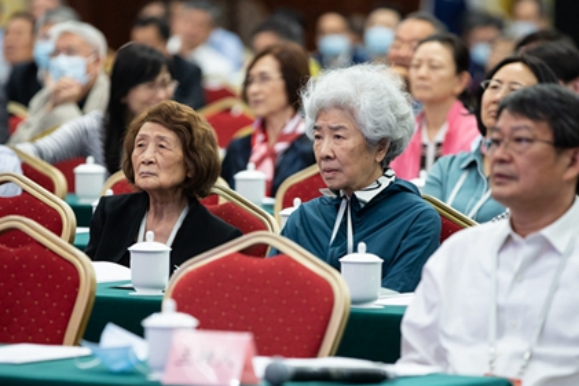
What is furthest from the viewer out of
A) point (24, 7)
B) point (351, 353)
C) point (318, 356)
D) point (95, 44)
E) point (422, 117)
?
point (24, 7)

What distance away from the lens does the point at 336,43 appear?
22.1m

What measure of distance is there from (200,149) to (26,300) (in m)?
1.48

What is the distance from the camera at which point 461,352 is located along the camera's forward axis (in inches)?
194

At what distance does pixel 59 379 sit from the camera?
4.38 meters

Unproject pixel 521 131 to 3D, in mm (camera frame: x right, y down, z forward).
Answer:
(417, -111, 4859)

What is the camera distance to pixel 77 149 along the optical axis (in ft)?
36.9

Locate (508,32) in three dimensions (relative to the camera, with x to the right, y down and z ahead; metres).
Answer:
(1.97, -1.45, 24.40)

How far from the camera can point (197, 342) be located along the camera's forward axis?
425 cm

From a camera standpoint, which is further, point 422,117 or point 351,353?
point 422,117

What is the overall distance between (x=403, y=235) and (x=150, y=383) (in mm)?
2506

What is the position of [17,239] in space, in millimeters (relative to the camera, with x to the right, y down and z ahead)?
(-659, 113, 6557)

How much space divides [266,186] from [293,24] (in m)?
9.55

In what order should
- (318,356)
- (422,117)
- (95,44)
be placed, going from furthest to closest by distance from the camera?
(95,44)
(422,117)
(318,356)

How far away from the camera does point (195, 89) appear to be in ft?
53.9

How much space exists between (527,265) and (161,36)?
43.6 ft

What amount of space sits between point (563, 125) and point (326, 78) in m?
2.00

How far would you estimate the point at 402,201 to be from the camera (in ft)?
22.4

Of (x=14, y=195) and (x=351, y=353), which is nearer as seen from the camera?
(x=351, y=353)

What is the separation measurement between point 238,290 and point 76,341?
17.1 inches

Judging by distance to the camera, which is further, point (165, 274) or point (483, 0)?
point (483, 0)

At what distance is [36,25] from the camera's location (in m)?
19.9

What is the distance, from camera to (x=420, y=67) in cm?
1093
